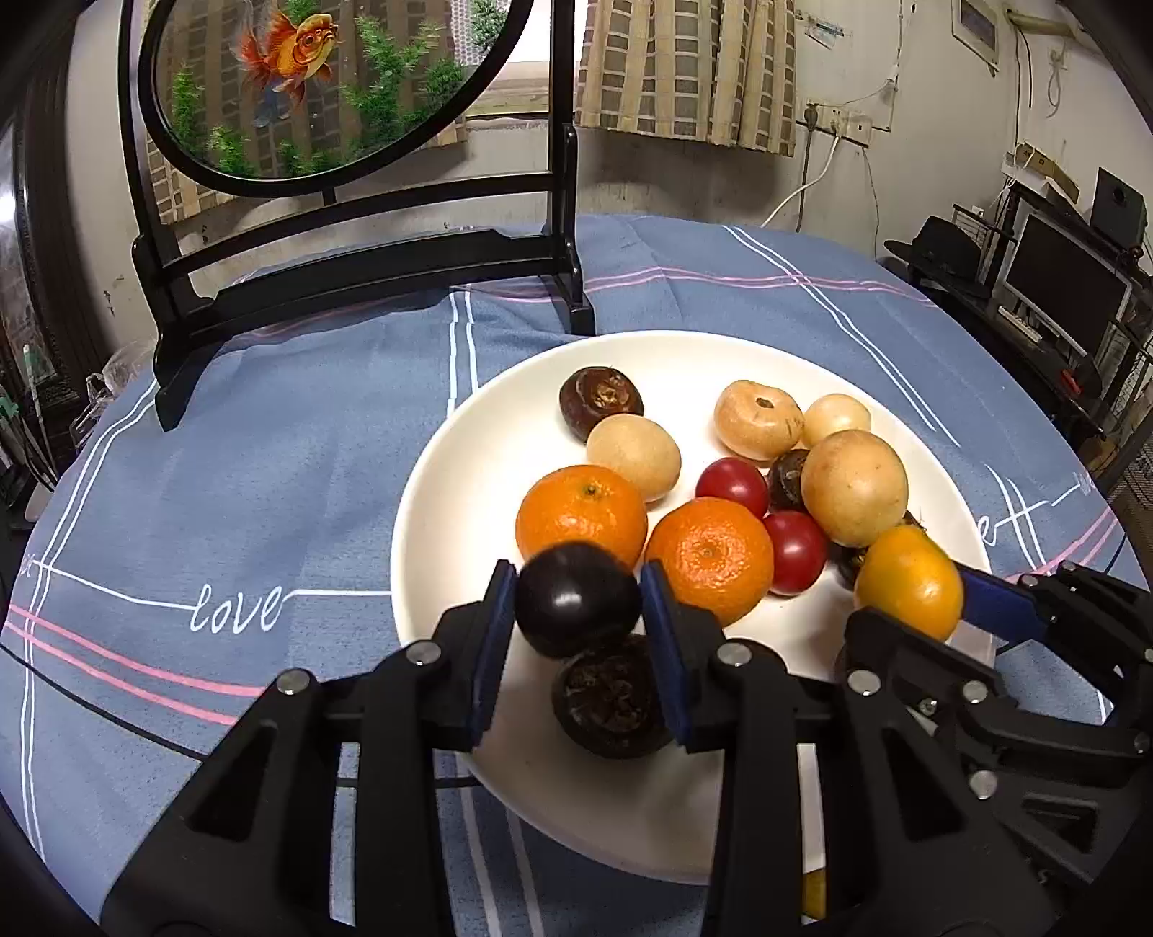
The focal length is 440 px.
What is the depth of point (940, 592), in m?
0.088
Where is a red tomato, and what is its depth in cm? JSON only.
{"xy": [798, 541], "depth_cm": 14.7}
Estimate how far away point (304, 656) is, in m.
0.128
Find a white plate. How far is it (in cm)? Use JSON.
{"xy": [646, 814], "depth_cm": 9.6}
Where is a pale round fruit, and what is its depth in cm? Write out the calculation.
Position in the image: (626, 444)
Endpoints: (597, 425), (676, 479)
Size in pixels = √((676 − 597)² + (479 − 425)²) = 96 px
Actual size ≈ 3.9 cm
Depth = focal length × actual size ÷ size in pixels = 440 × 3.9 ÷ 96 = 17.9 cm
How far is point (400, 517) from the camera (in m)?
0.148
